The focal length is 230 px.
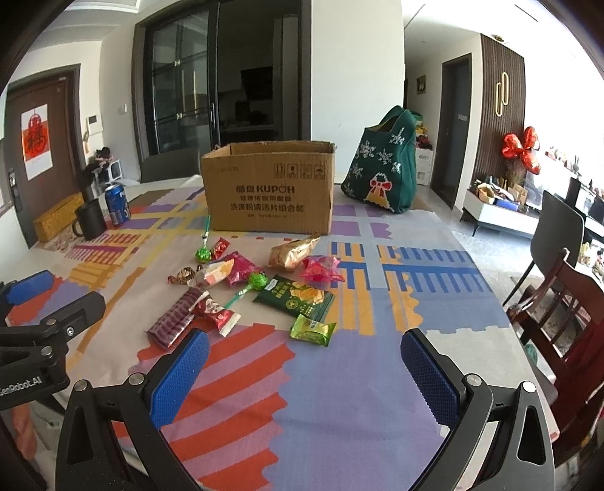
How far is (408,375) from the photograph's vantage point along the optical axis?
201 mm

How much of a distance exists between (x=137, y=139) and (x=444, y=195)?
12.559 ft

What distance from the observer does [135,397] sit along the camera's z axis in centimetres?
5.0

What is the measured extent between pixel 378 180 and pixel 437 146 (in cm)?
341.5

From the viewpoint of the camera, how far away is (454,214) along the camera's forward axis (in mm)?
2391

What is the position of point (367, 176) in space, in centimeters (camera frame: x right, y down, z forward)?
(14.1, -19.2, 49.4)

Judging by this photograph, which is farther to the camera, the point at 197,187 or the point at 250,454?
the point at 197,187

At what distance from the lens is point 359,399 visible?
18.5 centimetres

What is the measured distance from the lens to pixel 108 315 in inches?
9.72

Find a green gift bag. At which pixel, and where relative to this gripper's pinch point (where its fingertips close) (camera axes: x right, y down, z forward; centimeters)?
(385, 170), offset (17.7, -23.6, 33.9)

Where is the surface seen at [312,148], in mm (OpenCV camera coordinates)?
(15, -240, 460)

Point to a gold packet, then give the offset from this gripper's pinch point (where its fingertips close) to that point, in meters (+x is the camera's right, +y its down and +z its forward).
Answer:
(293, 254), offset (-0.017, -0.044, 0.180)

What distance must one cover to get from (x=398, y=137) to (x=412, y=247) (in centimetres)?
25.8

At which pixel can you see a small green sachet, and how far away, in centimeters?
(312, 329), 23.7 centimeters

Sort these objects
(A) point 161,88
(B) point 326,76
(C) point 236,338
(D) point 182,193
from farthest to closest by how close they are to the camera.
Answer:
(A) point 161,88
(B) point 326,76
(D) point 182,193
(C) point 236,338

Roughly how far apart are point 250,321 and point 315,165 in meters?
0.248

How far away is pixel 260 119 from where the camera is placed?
10.200 feet

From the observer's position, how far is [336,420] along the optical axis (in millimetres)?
169

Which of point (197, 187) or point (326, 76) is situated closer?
point (197, 187)

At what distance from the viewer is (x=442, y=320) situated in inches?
10.14
